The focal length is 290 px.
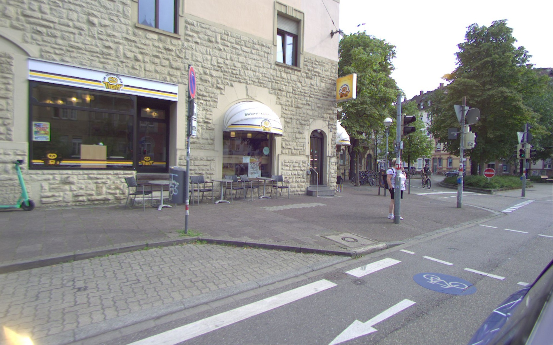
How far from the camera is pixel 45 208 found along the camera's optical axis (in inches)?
277

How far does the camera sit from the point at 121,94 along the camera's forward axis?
320 inches

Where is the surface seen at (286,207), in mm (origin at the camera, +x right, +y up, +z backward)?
(409, -1114, -8679)

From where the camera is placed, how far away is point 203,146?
9587mm

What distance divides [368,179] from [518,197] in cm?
891

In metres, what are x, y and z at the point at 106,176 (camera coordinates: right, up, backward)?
(-4.64, -0.18, -7.96)

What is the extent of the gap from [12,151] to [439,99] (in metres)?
33.5

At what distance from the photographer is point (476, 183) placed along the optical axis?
21203 millimetres

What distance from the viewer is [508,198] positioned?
47.8 ft

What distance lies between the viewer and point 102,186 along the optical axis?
25.8ft

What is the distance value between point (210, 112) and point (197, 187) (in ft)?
8.18

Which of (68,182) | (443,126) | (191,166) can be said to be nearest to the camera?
(68,182)

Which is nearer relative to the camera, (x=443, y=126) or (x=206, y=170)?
(x=206, y=170)

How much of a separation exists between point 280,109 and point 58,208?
774 cm

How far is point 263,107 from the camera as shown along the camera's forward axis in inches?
390

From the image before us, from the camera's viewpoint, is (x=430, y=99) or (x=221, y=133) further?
(x=430, y=99)

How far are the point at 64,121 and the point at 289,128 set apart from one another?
9.30 metres

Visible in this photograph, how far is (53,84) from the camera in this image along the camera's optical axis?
23.8 feet

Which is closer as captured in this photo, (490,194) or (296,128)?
(296,128)

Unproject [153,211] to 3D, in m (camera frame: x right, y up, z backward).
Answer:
(-3.10, -1.05, -7.41)

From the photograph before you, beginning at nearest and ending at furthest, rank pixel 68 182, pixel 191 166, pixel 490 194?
1. pixel 68 182
2. pixel 191 166
3. pixel 490 194

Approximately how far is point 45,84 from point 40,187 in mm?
2494

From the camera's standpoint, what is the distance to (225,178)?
985cm
